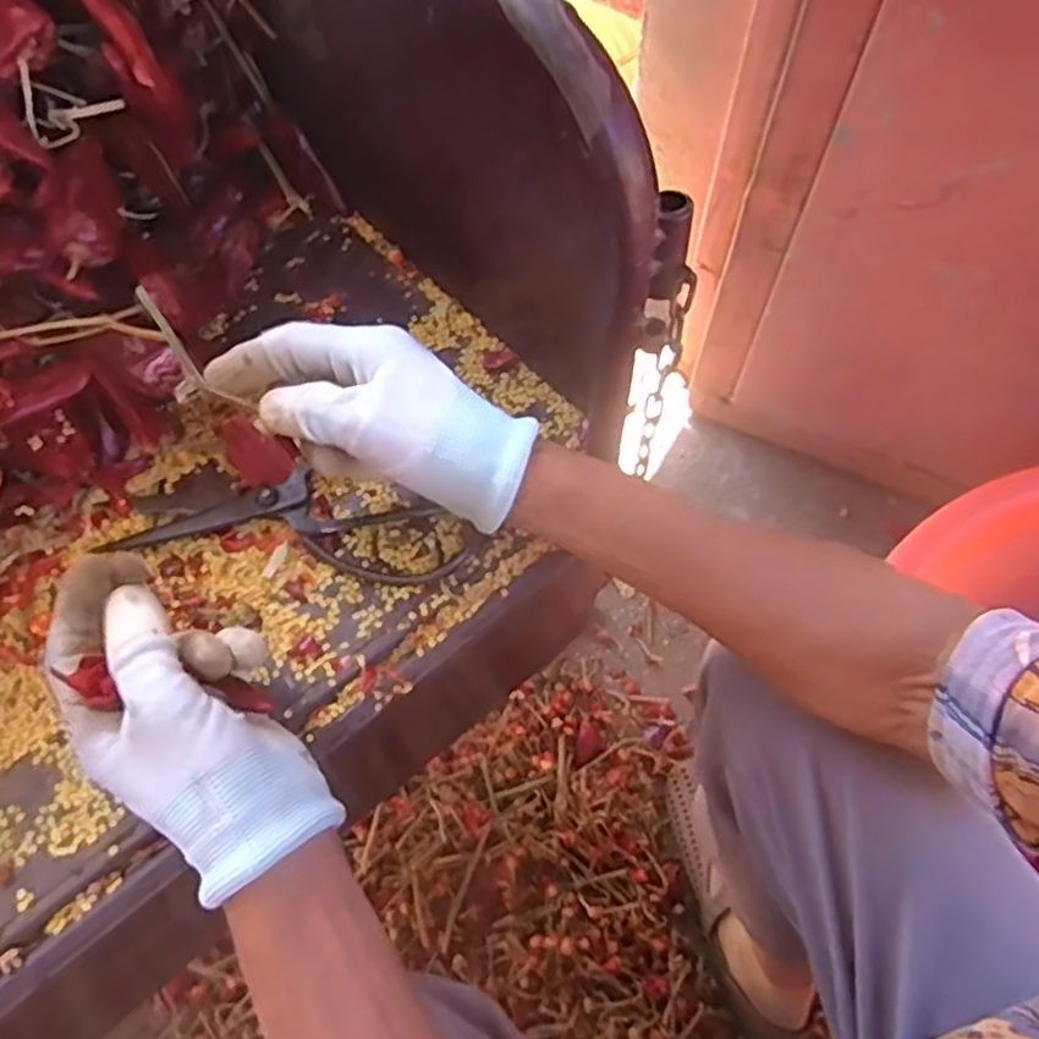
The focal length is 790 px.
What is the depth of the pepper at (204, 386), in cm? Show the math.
Opposite edges: (135, 295), (294, 460)
Real size ~ 10.4 cm
Size in pixels = sqrt((294 - 135)**2 + (460 - 295)**2) = 229 px
Depth = focal length * real size / size in pixels = 790 * 10.4 / 229 = 35.9 cm
